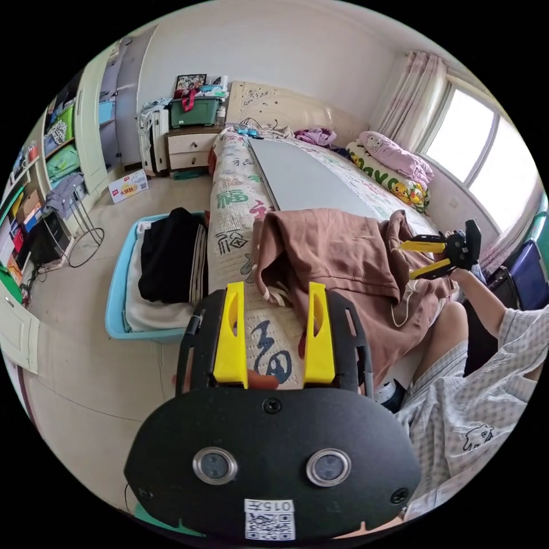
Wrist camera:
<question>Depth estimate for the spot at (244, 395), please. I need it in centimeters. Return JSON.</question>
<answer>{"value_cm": 4.8}</answer>
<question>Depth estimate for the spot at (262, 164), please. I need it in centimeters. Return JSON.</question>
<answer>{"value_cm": 63.0}</answer>
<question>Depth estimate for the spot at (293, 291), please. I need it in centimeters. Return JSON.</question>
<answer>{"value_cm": 25.9}</answer>
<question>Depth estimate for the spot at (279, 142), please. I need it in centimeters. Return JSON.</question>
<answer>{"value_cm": 115.1}</answer>
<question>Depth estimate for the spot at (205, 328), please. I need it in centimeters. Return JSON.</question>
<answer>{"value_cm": 7.9}</answer>
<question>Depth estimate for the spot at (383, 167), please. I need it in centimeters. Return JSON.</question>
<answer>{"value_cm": 114.3}</answer>
